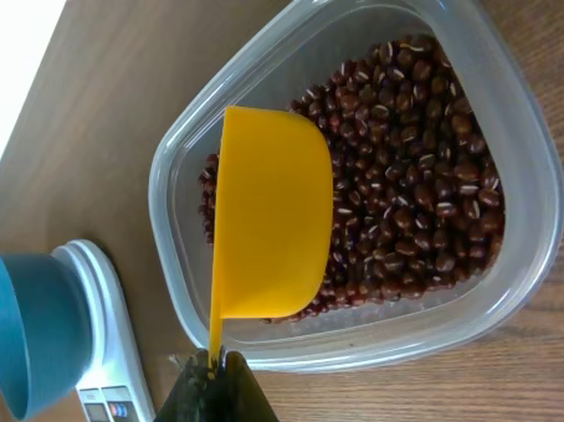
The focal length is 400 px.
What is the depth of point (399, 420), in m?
0.197
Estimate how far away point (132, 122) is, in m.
0.371
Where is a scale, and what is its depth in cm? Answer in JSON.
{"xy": [111, 385], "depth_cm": 40.4}
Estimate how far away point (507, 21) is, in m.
0.150
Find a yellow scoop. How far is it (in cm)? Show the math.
Location: (273, 204)
Edge pixels: (269, 317), (278, 111)
Size in the image = √((278 − 269)² + (317 − 111)²) = 206 px
Physical size ≈ 5.9 cm
Depth = focal length × physical size ÷ size in the image = 400 × 5.9 ÷ 206 = 11.5 cm
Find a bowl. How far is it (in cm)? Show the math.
Location: (36, 320)
Edge pixels: (24, 255), (51, 404)
Size in the image = √((51 − 24)² + (404 − 255)²) = 151 px
Physical size ≈ 13.9 cm
Depth = focal length × physical size ÷ size in the image = 400 × 13.9 ÷ 151 = 36.8 cm
